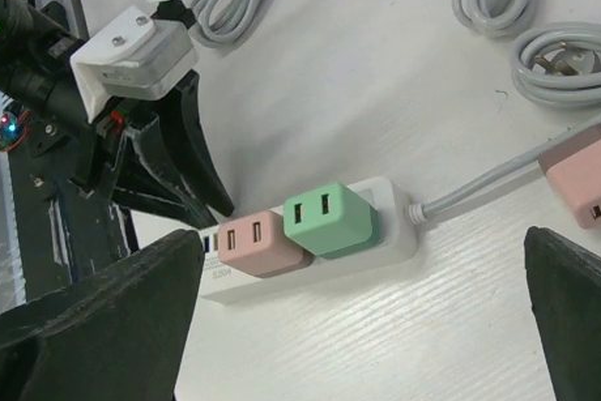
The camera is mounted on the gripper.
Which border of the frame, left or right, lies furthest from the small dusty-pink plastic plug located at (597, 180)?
left

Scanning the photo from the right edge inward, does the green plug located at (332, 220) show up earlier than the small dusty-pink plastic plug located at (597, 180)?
no

